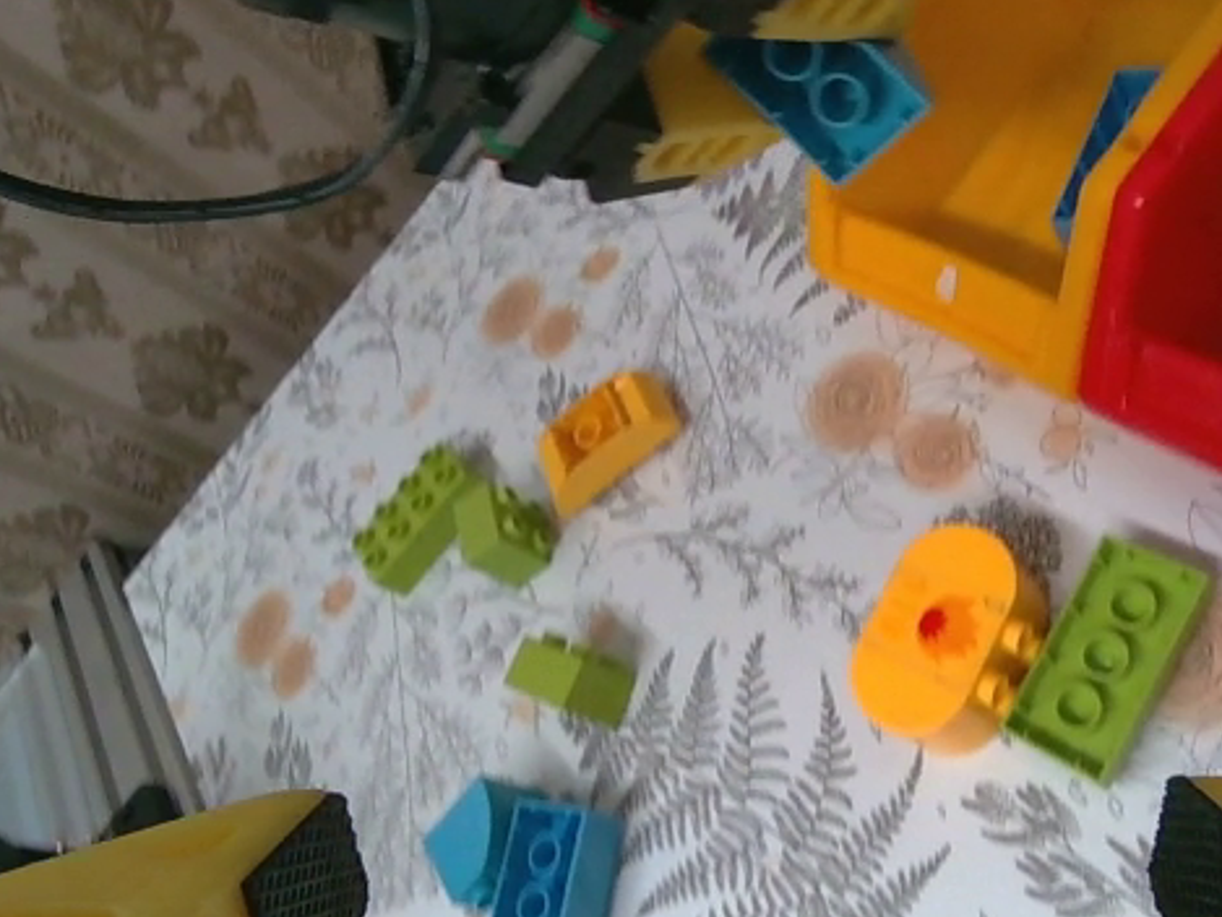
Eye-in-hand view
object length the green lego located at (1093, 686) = 6.3 centimetres
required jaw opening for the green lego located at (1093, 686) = 3.3 centimetres
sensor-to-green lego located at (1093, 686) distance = 27.9 centimetres
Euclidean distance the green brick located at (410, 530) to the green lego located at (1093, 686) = 29.8 centimetres
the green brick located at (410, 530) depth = 44.9 centimetres
